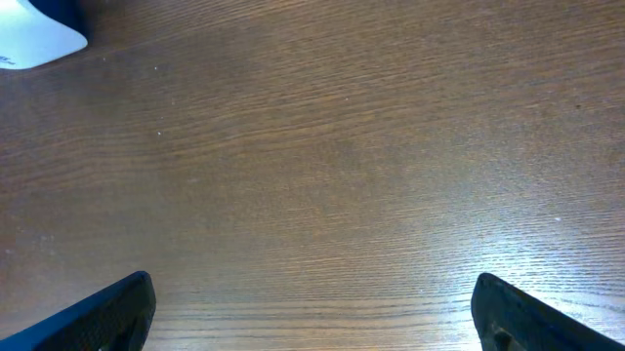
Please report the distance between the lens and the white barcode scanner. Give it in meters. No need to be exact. 0.23 meters
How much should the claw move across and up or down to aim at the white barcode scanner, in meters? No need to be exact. left 0.20 meters / up 0.07 meters
